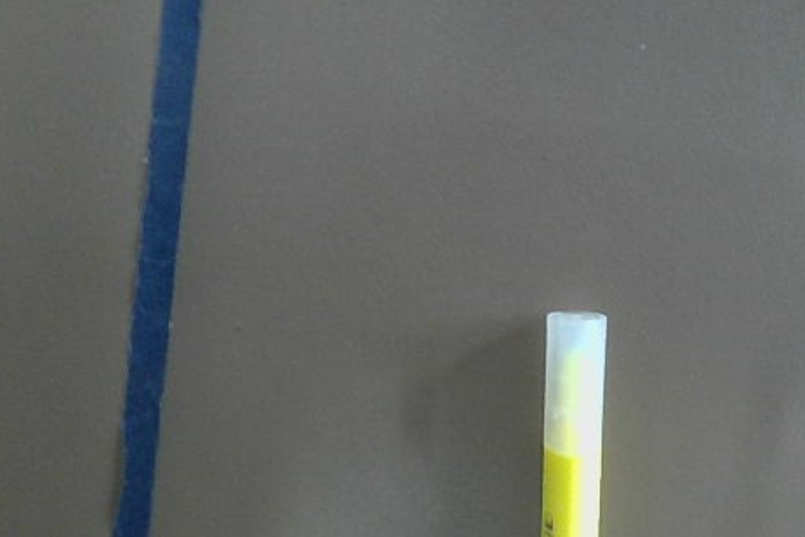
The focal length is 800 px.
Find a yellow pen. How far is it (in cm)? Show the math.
Location: (576, 332)
Edges: (543, 514), (597, 516)
Size in the image = sqrt((597 - 543)**2 + (516 - 514)**2) = 54 px
True size ~ 1.4 cm
Depth = focal length * true size / size in the image = 800 * 1.4 / 54 = 20.7 cm
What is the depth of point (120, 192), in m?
0.207
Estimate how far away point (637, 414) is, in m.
0.220
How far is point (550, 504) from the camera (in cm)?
21.6
